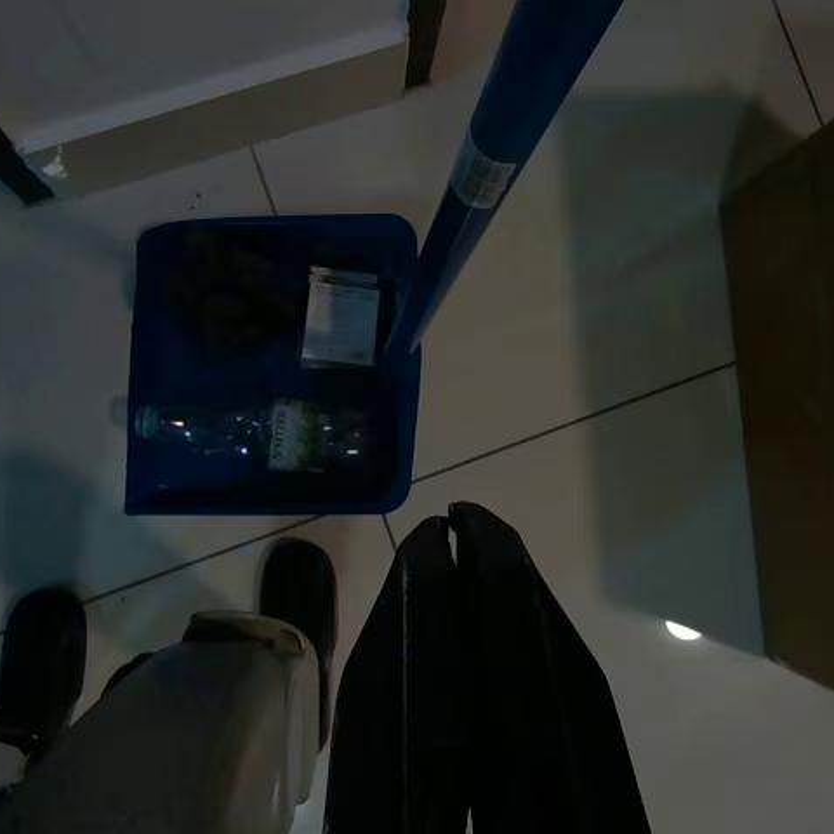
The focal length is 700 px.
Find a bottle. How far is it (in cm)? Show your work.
Position in the image: (292, 435)
Endpoints: (138, 436), (367, 436)
Apparent size = 367 - 138 = 229 px
Physical size: about 20.0 cm
Distance = focal length * physical size / apparent size = 700 * 20.0 / 229 = 61.1 cm
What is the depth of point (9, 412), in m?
0.65
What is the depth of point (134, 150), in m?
0.61
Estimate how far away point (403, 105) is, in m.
0.69
